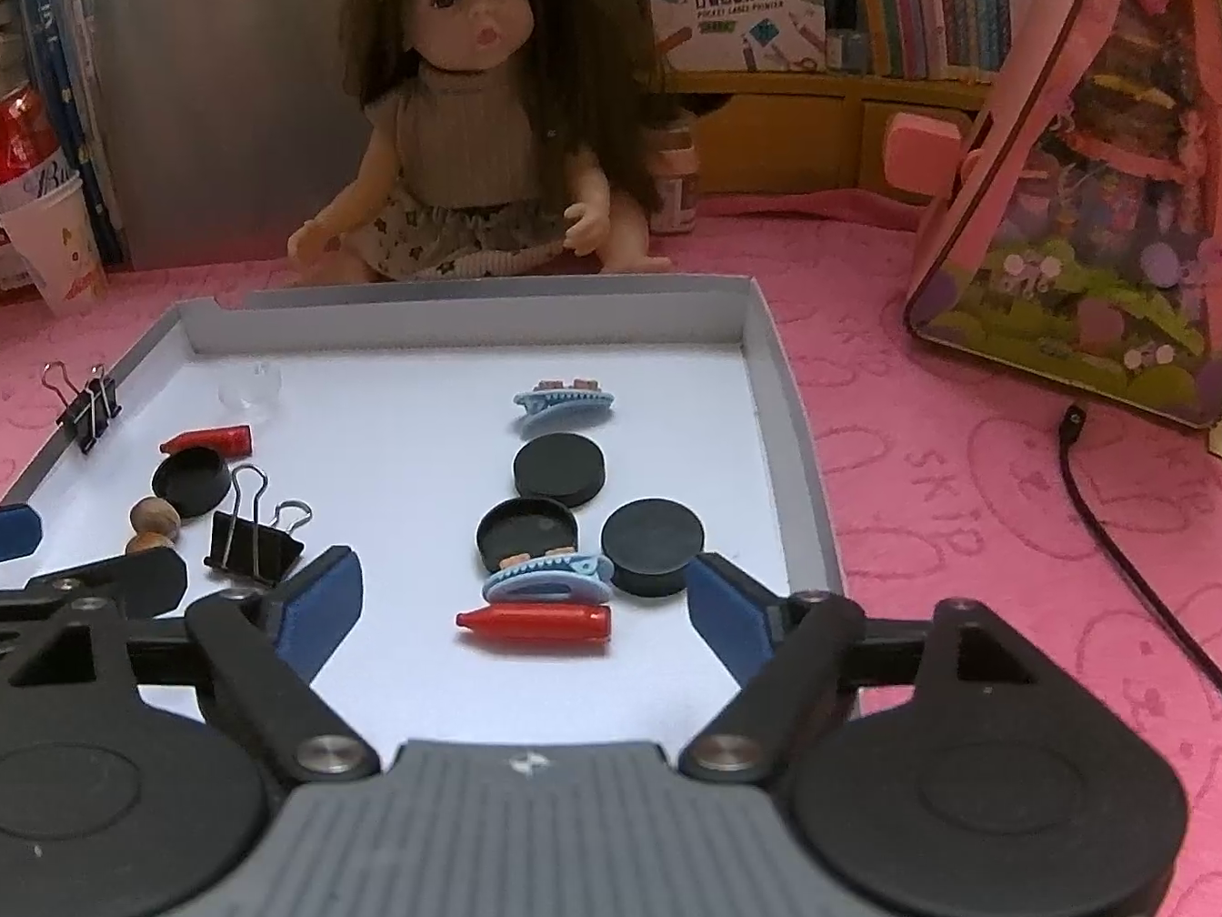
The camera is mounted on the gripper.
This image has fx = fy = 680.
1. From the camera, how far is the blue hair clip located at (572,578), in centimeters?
approximately 19.4 centimeters
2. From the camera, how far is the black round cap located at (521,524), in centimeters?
approximately 22.9 centimeters
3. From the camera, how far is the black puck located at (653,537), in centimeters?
approximately 20.8 centimeters
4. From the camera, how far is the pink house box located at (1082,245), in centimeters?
approximately 22.1 centimeters
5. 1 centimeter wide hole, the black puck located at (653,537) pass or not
no
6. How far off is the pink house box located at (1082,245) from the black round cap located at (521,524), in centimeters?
approximately 27.0 centimeters
